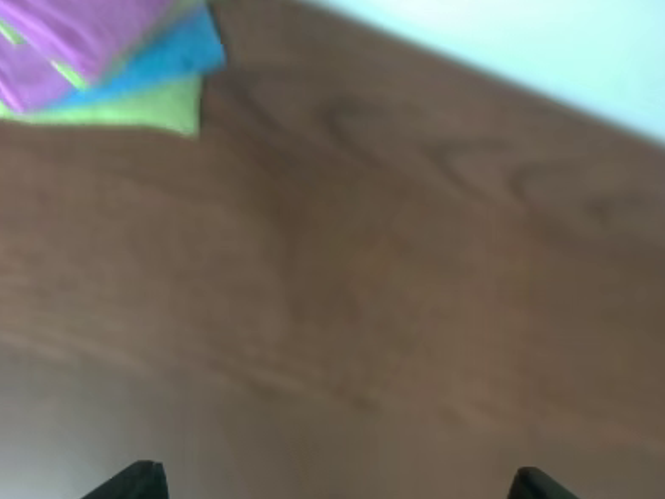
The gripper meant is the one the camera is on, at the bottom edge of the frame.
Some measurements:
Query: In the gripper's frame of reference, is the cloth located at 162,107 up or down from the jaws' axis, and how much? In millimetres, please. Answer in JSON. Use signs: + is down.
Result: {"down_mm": -15}
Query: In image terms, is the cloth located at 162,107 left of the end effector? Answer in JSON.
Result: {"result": true}
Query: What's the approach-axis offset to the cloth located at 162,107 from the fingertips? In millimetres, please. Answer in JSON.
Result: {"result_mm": 379}
